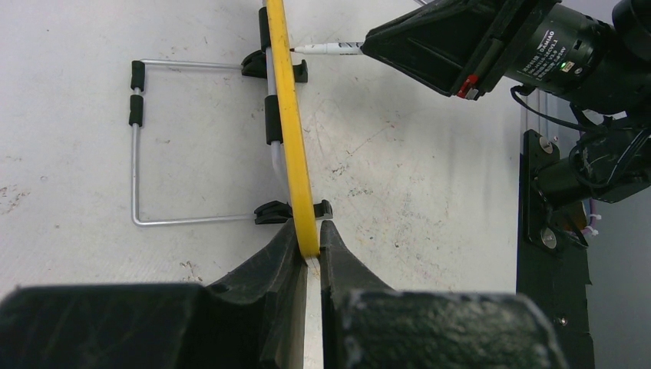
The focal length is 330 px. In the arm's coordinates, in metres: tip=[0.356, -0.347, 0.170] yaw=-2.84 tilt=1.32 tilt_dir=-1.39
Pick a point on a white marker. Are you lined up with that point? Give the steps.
White marker: at (338, 48)
Where the gripper would land, going straight down: (243, 276)
Offset right in the picture ≈ 0.041 m
Offset up in the picture ≈ 0.175 m
Picture right, in the arm's axes = (cos(yaw), sin(yaw)) = (cos(-2.84), sin(-2.84)) = (-0.955, -0.297)
Picture up, in the arm's axes = (-sin(yaw), cos(yaw)) = (0.297, -0.955)
Move = offset right * picture right + offset up * picture up = 0.041 * (-0.955, -0.297) + 0.175 * (0.297, -0.955) = (0.013, -0.179) m
Goal = tip + move = (0.356, -0.347) + (0.013, -0.179) = (0.369, -0.526) m
Length of the move = sqrt(0.013^2 + (-0.179)^2) = 0.179 m
Lined up (within 0.02 m)? 0.179 >= 0.02, so no
